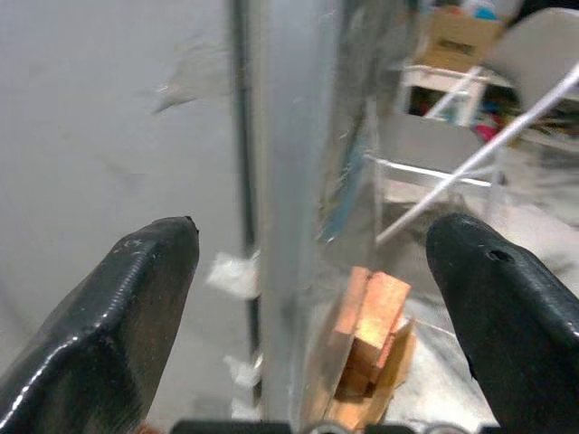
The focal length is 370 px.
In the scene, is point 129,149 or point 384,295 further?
point 384,295

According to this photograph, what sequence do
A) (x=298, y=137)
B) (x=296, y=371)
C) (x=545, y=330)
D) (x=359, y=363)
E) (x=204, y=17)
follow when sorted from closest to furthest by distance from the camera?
(x=545, y=330), (x=204, y=17), (x=298, y=137), (x=296, y=371), (x=359, y=363)

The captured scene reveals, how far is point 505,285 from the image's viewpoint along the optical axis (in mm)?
70

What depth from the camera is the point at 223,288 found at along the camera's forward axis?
27.8 centimetres

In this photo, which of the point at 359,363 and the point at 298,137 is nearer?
the point at 298,137

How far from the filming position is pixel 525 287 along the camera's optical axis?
0.07 m

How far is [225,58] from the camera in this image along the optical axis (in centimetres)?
17.1

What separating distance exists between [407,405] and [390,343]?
0.16m

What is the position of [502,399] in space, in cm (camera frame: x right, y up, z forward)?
(4.0, -3.5, 7.0)

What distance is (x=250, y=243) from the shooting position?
0.24 metres

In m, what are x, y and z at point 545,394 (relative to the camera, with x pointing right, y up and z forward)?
(0.041, -0.029, 0.060)

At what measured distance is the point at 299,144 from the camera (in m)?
0.20

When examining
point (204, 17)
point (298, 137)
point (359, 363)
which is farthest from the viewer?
point (359, 363)

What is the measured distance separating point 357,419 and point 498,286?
84.3 centimetres

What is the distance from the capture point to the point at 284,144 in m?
0.20

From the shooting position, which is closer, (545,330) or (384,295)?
(545,330)

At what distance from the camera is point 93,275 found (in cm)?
6.9

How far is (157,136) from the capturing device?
0.707 feet

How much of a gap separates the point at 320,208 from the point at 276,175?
5.1 cm

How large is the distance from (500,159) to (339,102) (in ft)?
2.51

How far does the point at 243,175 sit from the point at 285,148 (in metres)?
0.03

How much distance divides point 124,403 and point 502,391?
70 millimetres

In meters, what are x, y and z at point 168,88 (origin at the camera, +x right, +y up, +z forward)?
(-0.065, 0.068, 0.192)
